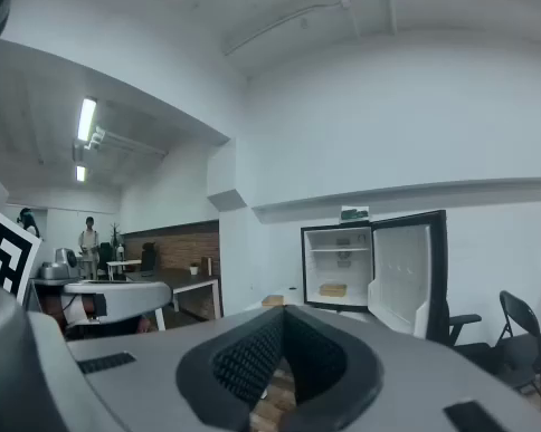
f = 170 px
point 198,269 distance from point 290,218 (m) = 1.47
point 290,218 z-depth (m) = 1.50
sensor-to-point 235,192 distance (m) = 1.47
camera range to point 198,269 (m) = 2.12
